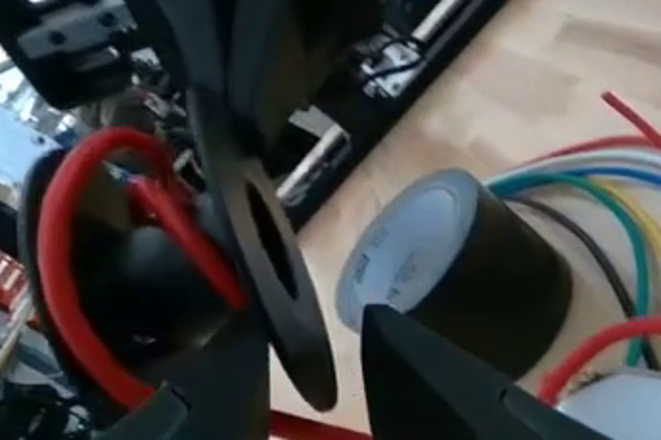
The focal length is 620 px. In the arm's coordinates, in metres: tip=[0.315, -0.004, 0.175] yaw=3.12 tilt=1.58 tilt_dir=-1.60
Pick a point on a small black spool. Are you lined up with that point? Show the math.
Small black spool: pixel (451, 261)
Spot straight below the gripper: (319, 325)
Gap right in the picture: about 0.001 m
Gap up in the picture: about 0.170 m
Picture right, in the arm's axes = (cos(yaw), sin(yaw)) = (cos(3.12), sin(3.12)) = (-1.000, 0.022)
Picture up, in the arm's axes = (-sin(yaw), cos(yaw)) = (-0.022, -1.000)
Move = gap right * picture right + gap up * picture up = 0.001 * (-1.000, 0.022) + 0.170 * (-0.022, -1.000) = (-0.005, -0.170) m
New position = tip + move = (0.315, -0.004) + (-0.005, -0.170) = (0.310, -0.174) m
Length of the move = sqrt((-0.005)^2 + (-0.170)^2) = 0.170 m
Lined up (within 0.02 m)? 0.170 >= 0.02, so no
